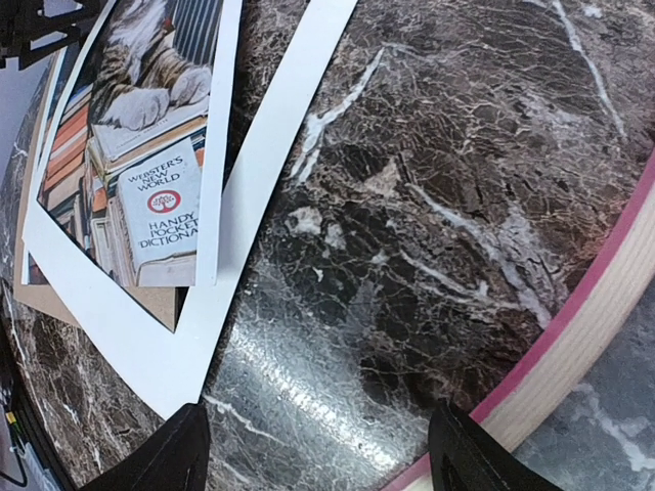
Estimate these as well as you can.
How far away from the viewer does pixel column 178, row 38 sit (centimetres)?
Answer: 19.0 centimetres.
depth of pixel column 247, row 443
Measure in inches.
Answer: 5.8 inches.
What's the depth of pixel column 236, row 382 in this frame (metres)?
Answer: 0.151 metres.
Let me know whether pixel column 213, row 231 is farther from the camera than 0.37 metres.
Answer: No.
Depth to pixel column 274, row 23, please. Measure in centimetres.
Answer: 16.3 centimetres.
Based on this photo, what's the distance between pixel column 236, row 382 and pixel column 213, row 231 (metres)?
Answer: 0.070 metres.
